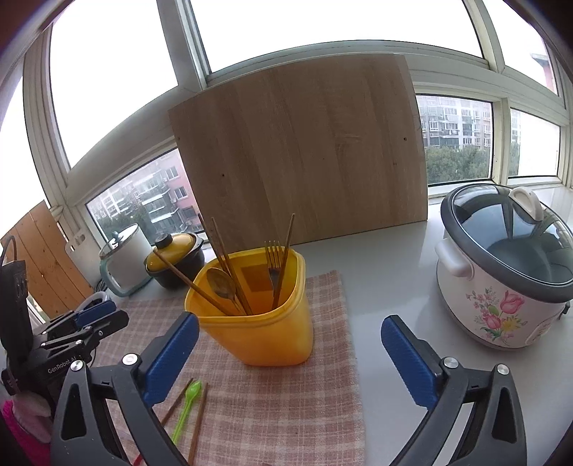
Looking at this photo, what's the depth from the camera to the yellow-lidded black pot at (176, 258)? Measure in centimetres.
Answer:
47.4 cm.
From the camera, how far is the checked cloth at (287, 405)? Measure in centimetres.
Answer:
24.1 cm.
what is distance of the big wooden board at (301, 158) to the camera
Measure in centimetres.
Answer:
43.5 cm.
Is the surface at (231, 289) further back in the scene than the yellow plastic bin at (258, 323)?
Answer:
Yes.
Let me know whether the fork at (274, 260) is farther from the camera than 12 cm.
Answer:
Yes.
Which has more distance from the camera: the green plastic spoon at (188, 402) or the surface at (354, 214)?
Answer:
The surface at (354, 214).
